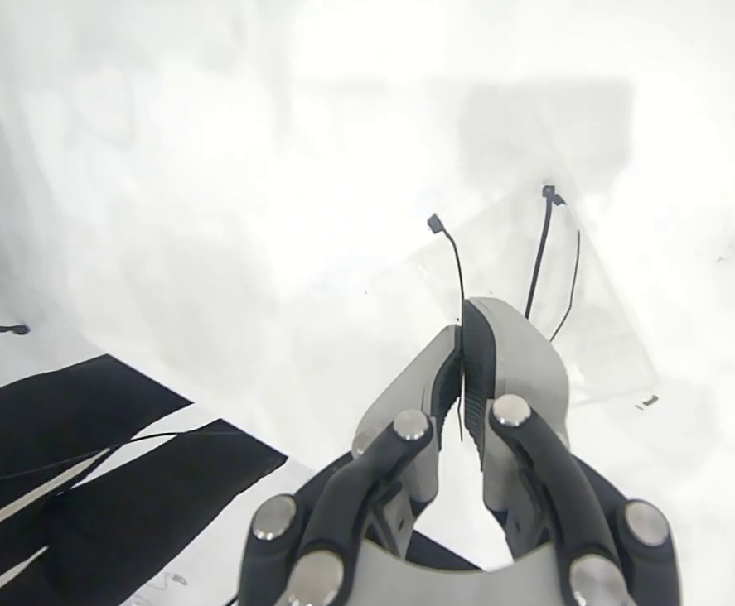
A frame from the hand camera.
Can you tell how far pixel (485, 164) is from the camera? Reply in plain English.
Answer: It's about 16.5cm away.
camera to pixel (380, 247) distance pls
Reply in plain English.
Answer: Estimated at 21.3cm.
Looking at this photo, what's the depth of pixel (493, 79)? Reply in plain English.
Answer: It's roughly 15.1cm from the lens.
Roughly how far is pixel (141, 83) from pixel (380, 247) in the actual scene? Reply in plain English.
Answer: Around 16.9cm.
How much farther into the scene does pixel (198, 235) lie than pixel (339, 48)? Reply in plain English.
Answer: The gap is 10.3cm.
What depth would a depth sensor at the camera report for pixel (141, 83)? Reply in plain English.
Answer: 25.9cm or so.
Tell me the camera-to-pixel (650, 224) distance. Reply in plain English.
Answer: Depth: 13.4cm.
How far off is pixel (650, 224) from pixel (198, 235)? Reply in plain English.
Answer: Roughly 27.4cm in a straight line.
